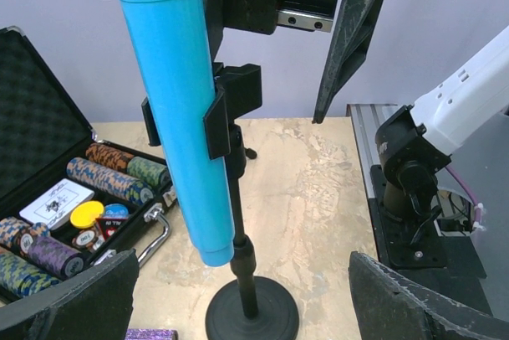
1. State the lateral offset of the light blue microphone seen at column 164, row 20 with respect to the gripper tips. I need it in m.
left 0.032 m
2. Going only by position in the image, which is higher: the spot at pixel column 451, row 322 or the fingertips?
the fingertips
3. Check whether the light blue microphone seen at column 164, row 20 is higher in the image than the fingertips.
yes
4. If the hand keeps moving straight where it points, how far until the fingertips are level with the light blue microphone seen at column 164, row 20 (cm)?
7.2 cm
